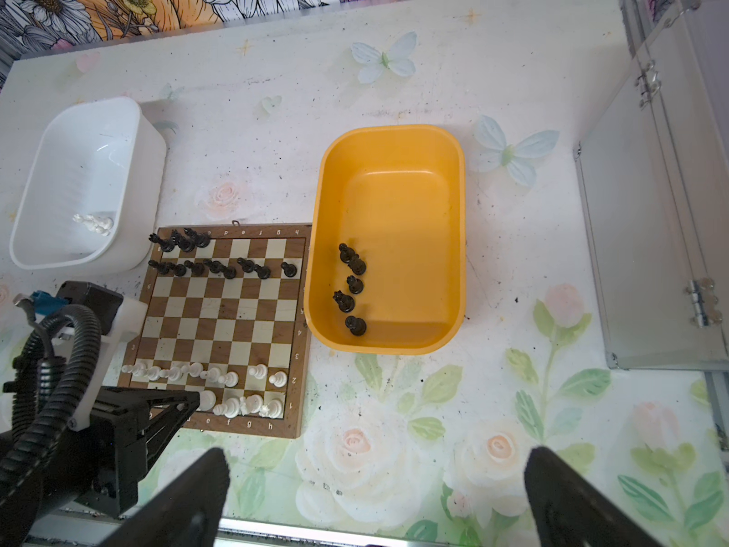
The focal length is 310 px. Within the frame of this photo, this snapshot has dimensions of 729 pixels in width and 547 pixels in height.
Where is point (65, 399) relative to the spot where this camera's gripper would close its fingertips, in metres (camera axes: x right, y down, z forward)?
(-0.132, -0.004, 0.044)

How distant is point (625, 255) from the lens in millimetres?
281

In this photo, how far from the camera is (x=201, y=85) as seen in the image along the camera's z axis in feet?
1.800

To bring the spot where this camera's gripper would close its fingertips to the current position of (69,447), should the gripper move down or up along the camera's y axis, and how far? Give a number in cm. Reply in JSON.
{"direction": "down", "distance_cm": 5.2}

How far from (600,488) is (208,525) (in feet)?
1.160

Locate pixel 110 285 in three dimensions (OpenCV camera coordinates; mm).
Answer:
(-365, 17, 458)

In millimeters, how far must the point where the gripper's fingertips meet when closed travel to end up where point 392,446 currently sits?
259

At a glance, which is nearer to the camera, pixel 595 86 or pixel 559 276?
pixel 559 276

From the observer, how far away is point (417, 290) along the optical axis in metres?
0.362

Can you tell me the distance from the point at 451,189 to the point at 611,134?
0.164m

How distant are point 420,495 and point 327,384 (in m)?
0.145

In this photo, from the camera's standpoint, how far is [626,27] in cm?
42.3

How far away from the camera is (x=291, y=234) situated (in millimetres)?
406

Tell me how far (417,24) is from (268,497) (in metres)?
0.647

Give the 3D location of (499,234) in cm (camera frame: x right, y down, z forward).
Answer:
(16.5, -4.4, 36.7)

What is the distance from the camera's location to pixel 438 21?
49.1 cm

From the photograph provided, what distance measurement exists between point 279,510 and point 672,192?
0.454 metres

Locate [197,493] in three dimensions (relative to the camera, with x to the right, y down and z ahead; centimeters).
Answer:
(-4.2, 5.2, 7.6)

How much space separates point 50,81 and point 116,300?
0.678 m

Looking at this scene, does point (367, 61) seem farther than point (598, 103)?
Yes

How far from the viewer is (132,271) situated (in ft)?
1.503

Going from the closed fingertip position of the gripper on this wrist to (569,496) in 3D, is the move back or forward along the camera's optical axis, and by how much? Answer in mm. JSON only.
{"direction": "back", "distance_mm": 24}

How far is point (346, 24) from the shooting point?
0.527 m

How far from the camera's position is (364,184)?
16.49 inches

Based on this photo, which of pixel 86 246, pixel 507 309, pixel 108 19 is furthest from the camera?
pixel 108 19

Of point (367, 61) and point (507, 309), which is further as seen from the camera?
point (367, 61)

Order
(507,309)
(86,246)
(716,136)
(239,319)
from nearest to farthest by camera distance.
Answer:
(716,136), (507,309), (239,319), (86,246)
